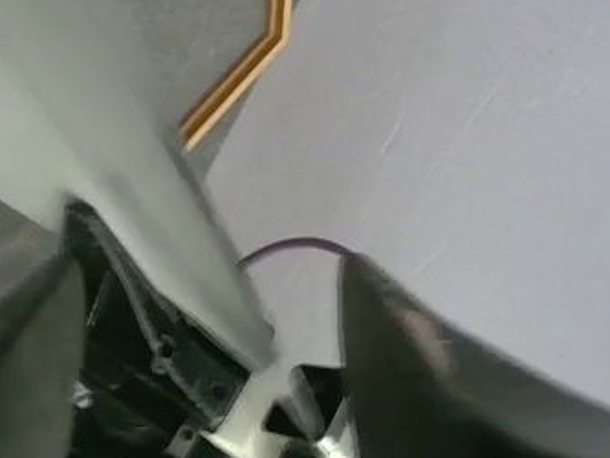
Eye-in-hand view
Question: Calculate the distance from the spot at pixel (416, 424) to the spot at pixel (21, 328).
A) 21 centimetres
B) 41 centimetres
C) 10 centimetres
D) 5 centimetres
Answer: D

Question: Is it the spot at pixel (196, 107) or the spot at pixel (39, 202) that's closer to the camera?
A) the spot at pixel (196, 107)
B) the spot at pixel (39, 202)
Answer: B

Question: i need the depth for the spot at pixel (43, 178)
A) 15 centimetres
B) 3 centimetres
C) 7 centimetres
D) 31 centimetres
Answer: D

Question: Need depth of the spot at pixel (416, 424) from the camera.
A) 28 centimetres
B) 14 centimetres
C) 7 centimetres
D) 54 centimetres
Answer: C

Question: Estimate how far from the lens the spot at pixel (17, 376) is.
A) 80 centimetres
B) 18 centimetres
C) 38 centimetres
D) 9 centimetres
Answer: D

